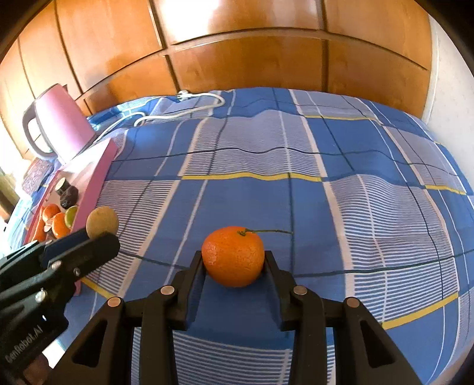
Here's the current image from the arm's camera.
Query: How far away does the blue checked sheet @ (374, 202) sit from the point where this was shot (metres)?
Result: Its depth is about 0.145 m.
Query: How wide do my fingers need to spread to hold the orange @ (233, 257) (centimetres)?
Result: I'd estimate 3.6 cm.
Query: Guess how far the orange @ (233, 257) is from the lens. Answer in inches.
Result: Approximately 3.8 in.
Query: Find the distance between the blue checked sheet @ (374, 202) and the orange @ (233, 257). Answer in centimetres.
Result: They're about 15.6 cm apart.
